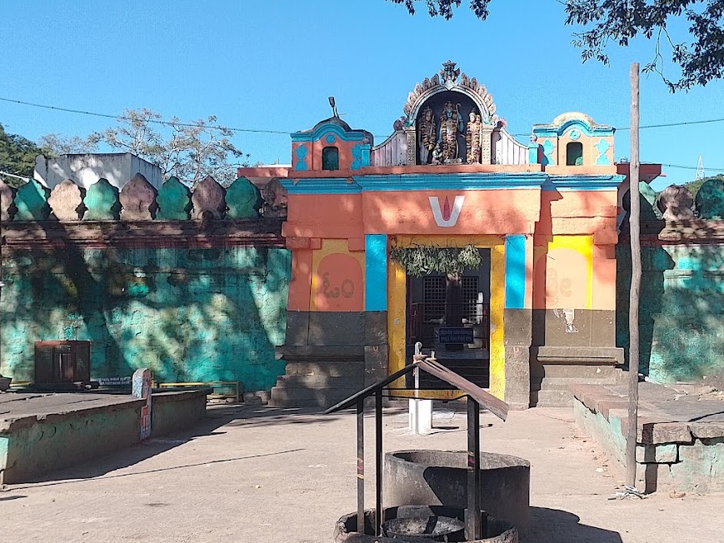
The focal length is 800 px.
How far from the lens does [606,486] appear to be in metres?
7.24

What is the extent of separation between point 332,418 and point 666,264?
6422 millimetres

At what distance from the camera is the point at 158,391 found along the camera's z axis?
11.8m

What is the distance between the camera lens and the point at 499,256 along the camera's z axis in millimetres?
13650

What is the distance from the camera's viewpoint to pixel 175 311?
14.9m

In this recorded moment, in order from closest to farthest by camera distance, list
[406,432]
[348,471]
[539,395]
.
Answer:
1. [348,471]
2. [406,432]
3. [539,395]

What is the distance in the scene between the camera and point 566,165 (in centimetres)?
1362

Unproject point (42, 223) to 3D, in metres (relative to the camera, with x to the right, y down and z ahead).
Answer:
(-5.87, -0.87, 15.14)

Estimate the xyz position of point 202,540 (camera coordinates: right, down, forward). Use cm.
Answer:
(-114, 193, 571)

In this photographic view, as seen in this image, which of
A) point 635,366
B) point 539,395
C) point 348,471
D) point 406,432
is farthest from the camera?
point 539,395

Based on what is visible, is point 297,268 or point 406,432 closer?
point 406,432

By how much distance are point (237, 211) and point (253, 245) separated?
0.75 m

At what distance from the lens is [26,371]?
15.2 metres

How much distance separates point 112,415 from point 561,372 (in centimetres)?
729

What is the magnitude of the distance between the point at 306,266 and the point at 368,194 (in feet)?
5.49

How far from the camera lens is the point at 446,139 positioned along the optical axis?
45.6 feet

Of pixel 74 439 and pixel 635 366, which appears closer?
pixel 635 366

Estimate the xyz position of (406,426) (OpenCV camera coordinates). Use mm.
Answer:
(639, 2200, 11182)

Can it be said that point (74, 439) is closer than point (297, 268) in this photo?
Yes

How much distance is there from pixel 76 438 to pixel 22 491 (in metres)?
1.43

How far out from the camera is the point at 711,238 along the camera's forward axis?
13463mm

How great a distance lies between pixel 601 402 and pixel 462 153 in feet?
21.2

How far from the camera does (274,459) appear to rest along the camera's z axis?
352 inches
